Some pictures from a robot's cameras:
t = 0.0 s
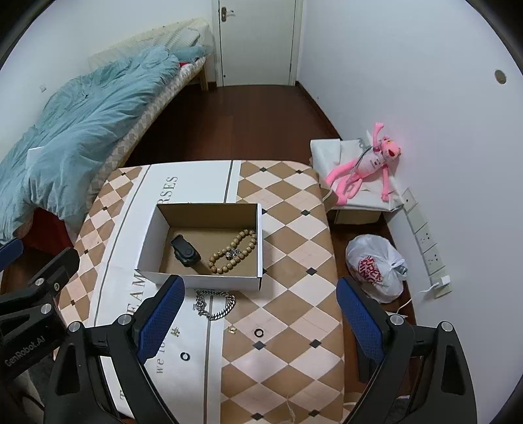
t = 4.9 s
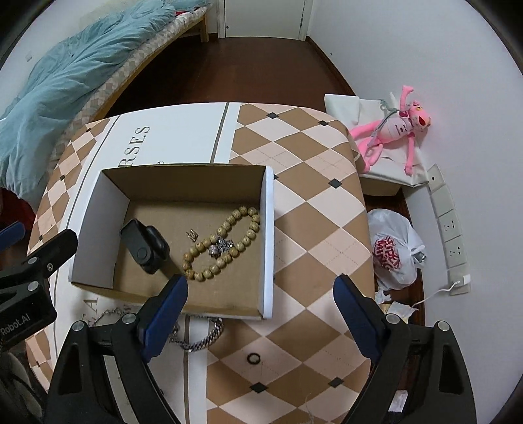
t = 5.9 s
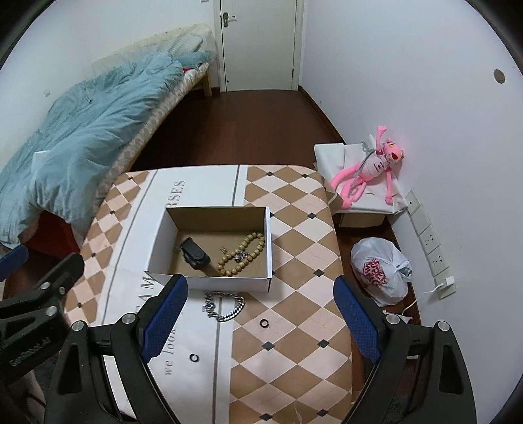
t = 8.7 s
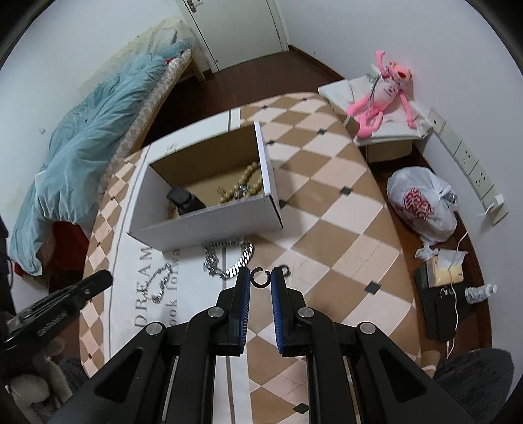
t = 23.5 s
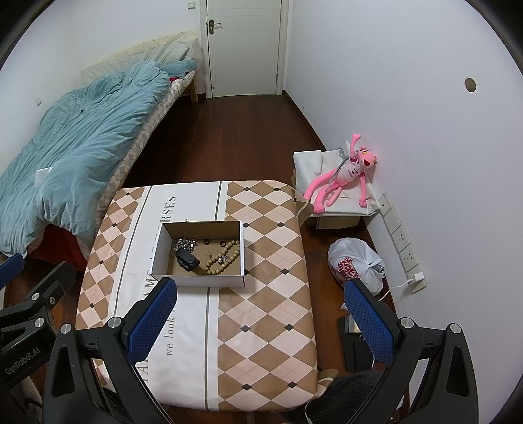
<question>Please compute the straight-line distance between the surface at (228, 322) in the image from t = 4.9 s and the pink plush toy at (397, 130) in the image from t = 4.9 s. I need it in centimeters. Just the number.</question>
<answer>77</answer>
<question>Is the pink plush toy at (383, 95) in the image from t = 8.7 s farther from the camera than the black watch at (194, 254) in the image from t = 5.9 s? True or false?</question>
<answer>true</answer>
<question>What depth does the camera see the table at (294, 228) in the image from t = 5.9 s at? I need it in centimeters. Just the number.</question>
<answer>38</answer>
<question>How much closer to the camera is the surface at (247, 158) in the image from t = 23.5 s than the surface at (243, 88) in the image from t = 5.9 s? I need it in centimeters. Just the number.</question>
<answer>67</answer>
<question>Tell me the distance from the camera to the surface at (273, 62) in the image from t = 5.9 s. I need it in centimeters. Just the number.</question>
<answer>176</answer>
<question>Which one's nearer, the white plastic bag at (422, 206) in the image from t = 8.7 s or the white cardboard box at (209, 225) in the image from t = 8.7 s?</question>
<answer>white cardboard box</answer>
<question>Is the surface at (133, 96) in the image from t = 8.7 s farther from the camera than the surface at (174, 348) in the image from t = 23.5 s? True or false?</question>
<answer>true</answer>
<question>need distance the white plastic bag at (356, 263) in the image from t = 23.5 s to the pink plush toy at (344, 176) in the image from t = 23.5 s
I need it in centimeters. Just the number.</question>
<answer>41</answer>
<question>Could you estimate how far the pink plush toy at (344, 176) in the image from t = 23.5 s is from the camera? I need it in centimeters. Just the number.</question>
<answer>88</answer>
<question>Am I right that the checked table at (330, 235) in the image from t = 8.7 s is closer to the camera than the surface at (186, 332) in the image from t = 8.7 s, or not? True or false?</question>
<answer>false</answer>
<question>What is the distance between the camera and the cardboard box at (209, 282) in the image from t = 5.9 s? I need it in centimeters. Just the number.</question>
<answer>27</answer>
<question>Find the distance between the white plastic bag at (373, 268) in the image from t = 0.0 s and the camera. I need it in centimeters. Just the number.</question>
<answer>59</answer>
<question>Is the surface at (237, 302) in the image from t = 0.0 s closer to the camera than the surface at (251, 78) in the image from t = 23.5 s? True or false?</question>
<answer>true</answer>
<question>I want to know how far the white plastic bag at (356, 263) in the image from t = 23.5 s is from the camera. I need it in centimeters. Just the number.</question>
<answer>72</answer>
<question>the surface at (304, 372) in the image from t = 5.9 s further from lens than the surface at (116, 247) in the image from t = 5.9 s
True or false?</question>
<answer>false</answer>
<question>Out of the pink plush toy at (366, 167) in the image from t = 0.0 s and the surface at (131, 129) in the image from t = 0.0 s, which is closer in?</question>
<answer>surface at (131, 129) in the image from t = 0.0 s</answer>
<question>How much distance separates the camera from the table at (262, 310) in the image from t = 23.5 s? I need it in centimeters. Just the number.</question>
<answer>37</answer>
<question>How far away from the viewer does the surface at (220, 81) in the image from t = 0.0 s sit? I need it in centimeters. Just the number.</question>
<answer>193</answer>
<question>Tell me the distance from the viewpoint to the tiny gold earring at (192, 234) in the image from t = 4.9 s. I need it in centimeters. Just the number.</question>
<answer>21</answer>
